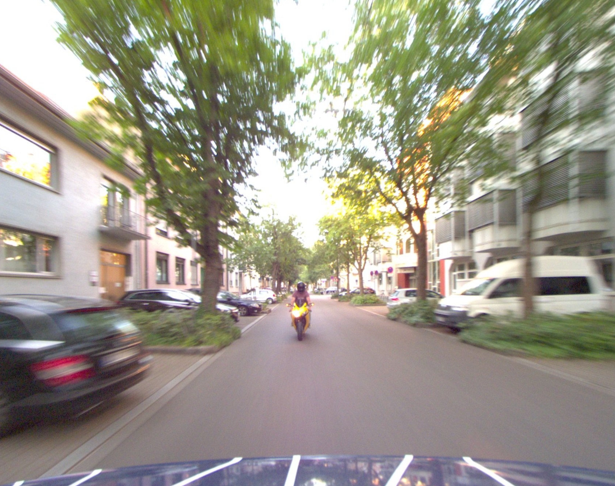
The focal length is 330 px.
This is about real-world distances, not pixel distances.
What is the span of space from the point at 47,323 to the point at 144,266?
1595 centimetres

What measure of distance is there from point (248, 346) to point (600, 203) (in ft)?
44.1

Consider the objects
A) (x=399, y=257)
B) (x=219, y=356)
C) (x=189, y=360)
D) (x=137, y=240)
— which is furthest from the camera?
(x=399, y=257)

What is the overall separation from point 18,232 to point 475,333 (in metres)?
13.9

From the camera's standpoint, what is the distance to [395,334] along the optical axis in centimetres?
1143

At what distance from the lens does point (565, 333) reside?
23.4ft

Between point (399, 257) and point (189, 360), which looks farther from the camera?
point (399, 257)

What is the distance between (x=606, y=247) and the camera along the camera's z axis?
14886mm

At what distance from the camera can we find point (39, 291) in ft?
35.1

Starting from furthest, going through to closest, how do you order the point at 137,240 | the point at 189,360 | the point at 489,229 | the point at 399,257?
the point at 399,257 → the point at 489,229 → the point at 137,240 → the point at 189,360

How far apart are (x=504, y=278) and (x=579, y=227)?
4930mm

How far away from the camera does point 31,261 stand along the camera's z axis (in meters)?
13.5

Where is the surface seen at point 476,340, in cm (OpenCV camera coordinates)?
(435, 256, 848)

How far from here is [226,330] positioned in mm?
9297

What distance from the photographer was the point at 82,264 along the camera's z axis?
1309 cm

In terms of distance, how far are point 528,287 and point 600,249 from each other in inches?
431

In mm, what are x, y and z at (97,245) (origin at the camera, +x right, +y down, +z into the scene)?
(-9120, 150, 14156)

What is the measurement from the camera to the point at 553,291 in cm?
1176

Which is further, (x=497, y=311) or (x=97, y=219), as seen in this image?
(x=97, y=219)

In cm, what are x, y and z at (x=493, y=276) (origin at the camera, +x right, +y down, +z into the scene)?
(593, 114, 1083)

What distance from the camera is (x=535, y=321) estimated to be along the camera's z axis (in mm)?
7912

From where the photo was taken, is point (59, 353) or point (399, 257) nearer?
point (59, 353)

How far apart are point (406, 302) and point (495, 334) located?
404 inches
